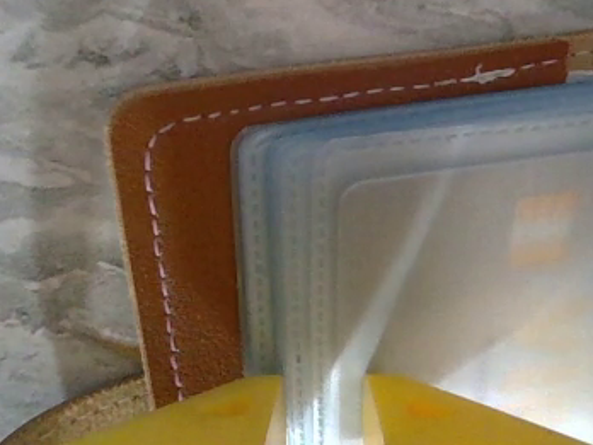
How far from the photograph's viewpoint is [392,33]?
78 millimetres

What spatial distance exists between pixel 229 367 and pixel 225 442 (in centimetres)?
1.7

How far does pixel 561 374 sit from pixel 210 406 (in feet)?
0.18

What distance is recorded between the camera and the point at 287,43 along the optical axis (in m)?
0.07

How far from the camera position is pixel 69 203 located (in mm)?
78

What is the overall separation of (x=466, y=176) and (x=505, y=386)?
3.7 cm

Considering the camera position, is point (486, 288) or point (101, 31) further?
point (486, 288)

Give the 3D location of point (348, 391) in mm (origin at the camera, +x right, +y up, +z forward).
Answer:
(7, -23, 93)

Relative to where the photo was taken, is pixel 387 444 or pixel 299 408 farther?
pixel 299 408

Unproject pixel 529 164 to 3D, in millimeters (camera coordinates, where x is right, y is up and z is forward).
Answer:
(29, 7, 81)

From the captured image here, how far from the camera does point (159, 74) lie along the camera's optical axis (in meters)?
0.07

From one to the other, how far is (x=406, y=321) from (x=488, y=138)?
2.6 centimetres

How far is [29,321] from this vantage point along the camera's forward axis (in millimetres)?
85

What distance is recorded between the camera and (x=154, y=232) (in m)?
0.08

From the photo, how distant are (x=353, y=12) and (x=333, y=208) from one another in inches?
0.90

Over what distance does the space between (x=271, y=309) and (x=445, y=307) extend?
0.077 ft

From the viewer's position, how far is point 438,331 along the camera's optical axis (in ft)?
0.30

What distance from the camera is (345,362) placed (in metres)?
0.09

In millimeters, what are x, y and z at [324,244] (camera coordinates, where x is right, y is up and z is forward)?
(3, -3, 80)

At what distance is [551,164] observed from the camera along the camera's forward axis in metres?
0.08
